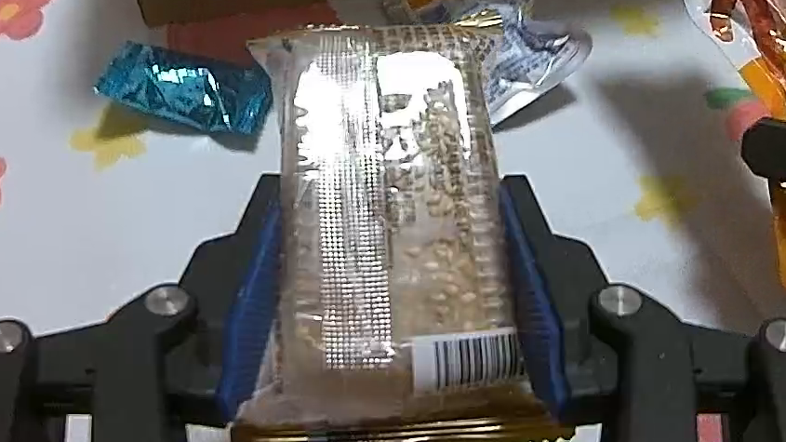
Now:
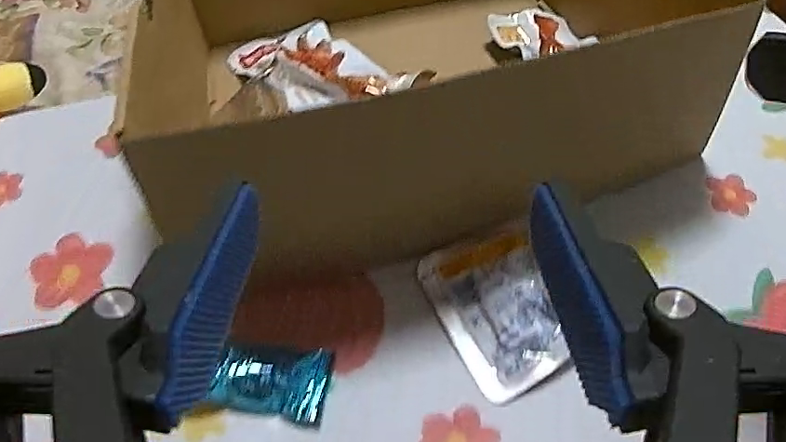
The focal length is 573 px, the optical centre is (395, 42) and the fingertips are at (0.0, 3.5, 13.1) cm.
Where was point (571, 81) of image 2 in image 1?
out of view
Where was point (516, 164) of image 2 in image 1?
out of view
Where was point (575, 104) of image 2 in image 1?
out of view
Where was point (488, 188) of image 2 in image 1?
out of view
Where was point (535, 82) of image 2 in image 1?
out of view
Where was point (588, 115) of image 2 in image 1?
out of view
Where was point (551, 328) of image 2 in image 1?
[530, 53]
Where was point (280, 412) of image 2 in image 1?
[210, 131]
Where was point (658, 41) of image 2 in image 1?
out of view
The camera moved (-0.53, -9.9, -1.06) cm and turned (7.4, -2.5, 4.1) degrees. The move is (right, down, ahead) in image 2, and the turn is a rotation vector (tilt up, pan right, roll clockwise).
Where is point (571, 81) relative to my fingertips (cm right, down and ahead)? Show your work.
Same point in image 1: out of view, so can't triangulate
Depth ≈ 22.6 cm
Right of the camera ≈ 7.2 cm
Down from the camera ≈ 1.6 cm
Offset = (right, down, depth) - fingertips = (7.2, 1.6, 22.6) - (0.0, 3.5, 13.1) = (7.2, -1.9, 9.5) cm
Between the fingers? no
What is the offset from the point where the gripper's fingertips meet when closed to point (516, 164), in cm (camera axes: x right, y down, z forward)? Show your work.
Same point in image 1: out of view, so can't triangulate
Depth ≈ 25.0 cm
Right of the camera ≈ 5.4 cm
Down from the camera ≈ 5.5 cm
Offset = (right, down, depth) - fingertips = (5.4, 5.5, 25.0) - (0.0, 3.5, 13.1) = (5.4, 2.0, 11.9) cm
Between the fingers? no
